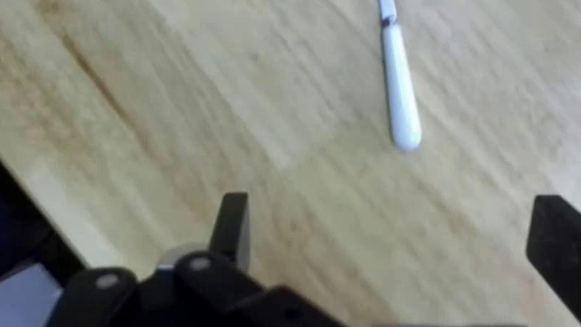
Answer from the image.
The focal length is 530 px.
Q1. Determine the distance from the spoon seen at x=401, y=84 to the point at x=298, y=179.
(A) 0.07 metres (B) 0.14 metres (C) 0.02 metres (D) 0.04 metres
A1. A

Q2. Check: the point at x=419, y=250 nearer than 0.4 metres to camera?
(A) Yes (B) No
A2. A

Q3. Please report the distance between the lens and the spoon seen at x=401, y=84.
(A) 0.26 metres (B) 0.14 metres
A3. A

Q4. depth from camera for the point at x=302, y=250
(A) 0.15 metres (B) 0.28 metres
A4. B

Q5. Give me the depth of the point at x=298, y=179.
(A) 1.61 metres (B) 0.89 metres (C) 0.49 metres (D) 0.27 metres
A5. D

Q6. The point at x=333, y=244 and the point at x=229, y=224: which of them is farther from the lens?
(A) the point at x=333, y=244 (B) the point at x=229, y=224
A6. A

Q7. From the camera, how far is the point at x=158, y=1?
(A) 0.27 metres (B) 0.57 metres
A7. A

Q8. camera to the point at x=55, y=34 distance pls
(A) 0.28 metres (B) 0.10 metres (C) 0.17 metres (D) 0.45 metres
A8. A

